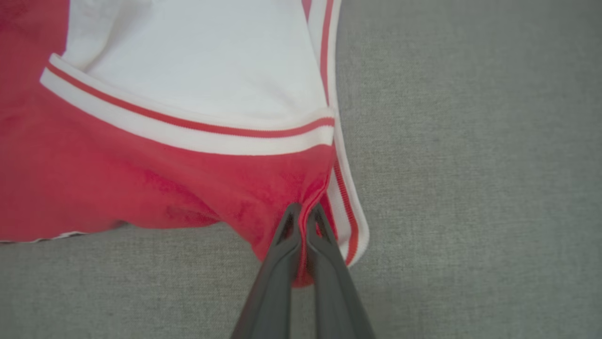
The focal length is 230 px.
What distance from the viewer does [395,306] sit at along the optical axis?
11.6cm

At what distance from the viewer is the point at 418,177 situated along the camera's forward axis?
12.0 cm

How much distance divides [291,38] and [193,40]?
5.7cm

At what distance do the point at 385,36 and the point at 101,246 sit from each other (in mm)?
198

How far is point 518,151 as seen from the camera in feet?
0.400

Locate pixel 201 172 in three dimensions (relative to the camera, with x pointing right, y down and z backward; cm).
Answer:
(-5.1, -0.8, -11.7)

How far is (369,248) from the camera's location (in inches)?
4.64

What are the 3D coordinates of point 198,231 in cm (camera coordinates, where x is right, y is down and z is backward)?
(-5.4, 2.3, -12.1)

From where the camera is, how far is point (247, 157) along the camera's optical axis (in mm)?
119

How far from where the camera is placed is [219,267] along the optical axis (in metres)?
0.119

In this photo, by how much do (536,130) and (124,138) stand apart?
22.4 centimetres

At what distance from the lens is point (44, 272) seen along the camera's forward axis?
0.124 m

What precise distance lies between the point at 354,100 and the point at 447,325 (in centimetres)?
12.7

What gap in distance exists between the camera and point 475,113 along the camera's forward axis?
0.124 m

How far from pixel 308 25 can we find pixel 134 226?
5.79 inches

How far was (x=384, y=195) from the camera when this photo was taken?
0.393 ft

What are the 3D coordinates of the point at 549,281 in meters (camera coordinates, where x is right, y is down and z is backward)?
(0.132, 0.050, -0.116)

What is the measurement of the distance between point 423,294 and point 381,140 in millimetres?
82
